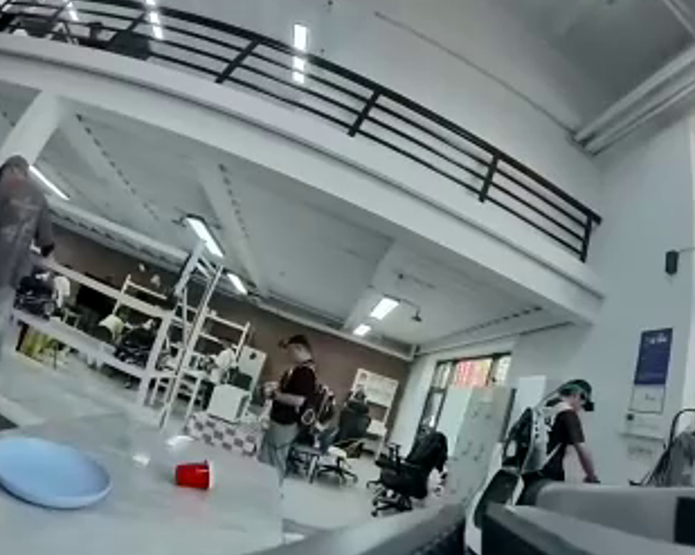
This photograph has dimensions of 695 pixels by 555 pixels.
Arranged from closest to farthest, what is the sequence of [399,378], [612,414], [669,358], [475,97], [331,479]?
1. [669,358]
2. [612,414]
3. [475,97]
4. [331,479]
5. [399,378]

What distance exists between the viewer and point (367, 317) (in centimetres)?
550.2

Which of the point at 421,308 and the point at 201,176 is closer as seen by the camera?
the point at 201,176

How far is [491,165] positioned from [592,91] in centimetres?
200.8

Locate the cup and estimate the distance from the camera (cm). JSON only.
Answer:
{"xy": [192, 475], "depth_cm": 79.0}

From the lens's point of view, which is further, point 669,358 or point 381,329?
point 381,329

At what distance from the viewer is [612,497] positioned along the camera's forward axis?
3.36 inches

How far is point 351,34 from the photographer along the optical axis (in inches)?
138.27

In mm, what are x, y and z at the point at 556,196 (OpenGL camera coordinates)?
(2160, 968, -3200)

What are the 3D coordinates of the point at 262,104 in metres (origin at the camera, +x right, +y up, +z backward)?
(-0.692, 1.301, -2.641)

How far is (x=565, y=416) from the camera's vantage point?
180.2 cm

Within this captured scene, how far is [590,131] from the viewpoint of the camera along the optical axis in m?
3.275

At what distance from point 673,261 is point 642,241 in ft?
1.755

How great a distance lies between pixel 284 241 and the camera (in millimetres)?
4588

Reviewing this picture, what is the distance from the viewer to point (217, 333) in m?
6.042

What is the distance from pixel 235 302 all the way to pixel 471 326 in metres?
4.022

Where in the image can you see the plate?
(48,475)

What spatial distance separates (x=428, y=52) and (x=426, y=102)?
77.5 centimetres

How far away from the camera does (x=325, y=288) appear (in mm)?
5648
